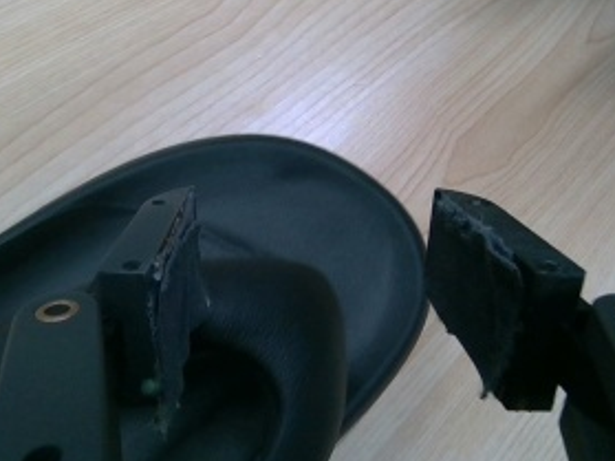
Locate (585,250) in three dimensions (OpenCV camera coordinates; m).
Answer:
(0.115, 0.008, 0.210)

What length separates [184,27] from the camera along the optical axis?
20.4 centimetres

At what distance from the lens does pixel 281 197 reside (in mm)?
177

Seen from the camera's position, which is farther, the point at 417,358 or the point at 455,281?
the point at 417,358

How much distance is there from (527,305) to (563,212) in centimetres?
15.8

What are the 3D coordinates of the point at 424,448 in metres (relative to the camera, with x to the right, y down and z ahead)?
(0.039, 0.073, 0.166)

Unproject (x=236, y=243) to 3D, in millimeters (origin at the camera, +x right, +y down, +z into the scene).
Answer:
(-26, 5, 171)

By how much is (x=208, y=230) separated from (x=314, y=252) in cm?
3.9

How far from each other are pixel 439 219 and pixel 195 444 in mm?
76

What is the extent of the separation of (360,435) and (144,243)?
4.57 inches

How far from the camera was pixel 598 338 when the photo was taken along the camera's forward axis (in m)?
0.070

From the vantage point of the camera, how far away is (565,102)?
9.35 inches

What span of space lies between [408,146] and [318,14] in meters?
0.077

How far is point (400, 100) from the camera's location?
0.708ft

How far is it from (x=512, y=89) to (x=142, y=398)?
0.728 ft

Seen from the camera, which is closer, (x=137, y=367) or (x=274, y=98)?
(x=137, y=367)

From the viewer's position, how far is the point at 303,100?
0.204m

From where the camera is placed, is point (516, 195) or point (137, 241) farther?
point (516, 195)

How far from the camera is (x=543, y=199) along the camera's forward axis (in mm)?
214

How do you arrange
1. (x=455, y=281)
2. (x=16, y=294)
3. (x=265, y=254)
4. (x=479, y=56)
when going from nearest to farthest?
(x=455, y=281)
(x=16, y=294)
(x=265, y=254)
(x=479, y=56)

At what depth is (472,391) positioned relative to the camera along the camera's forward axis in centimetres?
17.7

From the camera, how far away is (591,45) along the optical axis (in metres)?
0.256

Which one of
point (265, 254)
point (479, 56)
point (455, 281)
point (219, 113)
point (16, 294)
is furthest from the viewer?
point (479, 56)
